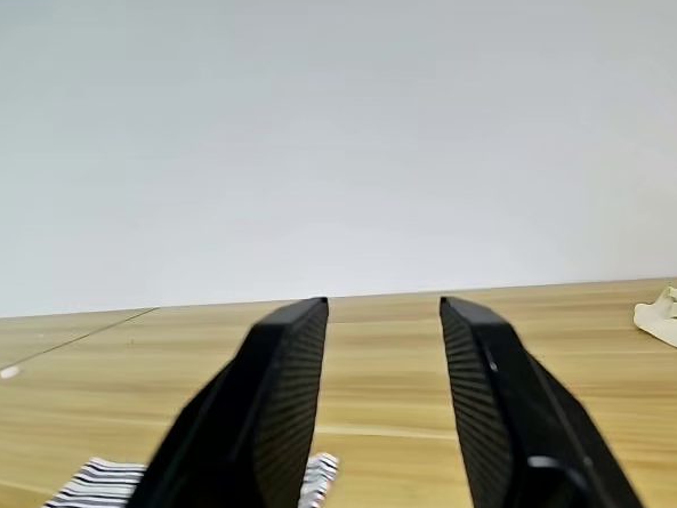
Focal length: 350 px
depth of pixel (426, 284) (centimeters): 63.4
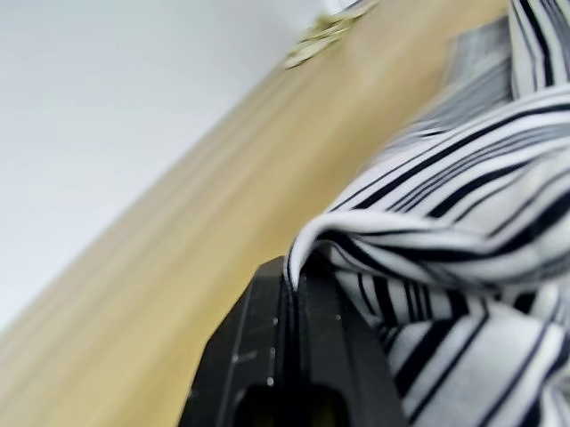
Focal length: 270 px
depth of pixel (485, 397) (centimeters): 6.7
